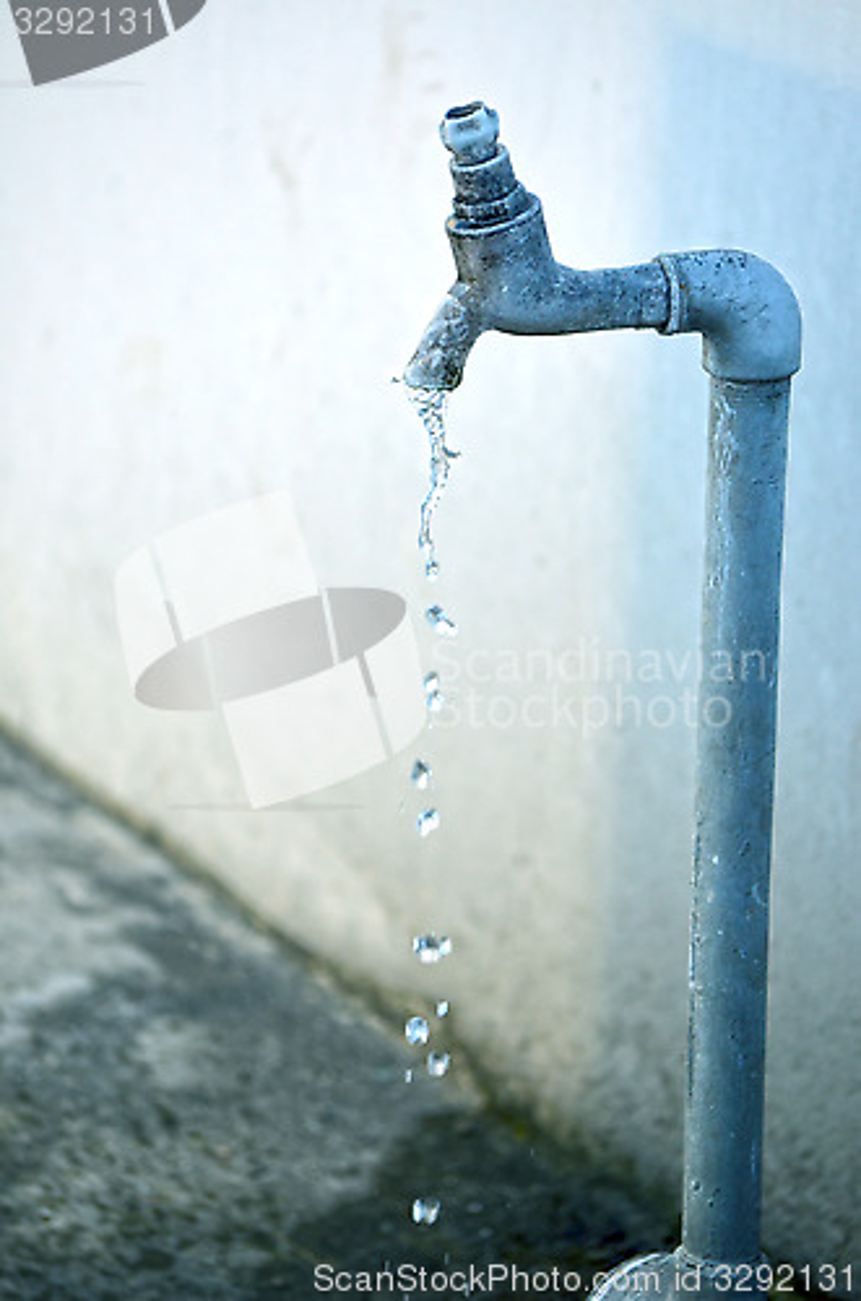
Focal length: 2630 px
Question: Tell which of the metal pipe @ (727,636) and the pipe elbow joint is physically bigger.
Answer: the metal pipe

Question: How far is the metal pipe @ (727,636) to the pipe elbow joint @ (734,313)?
Answer: about 0.090 m

Question: Find the true width of the metal pipe @ (727,636).
Answer: about 0.022 m

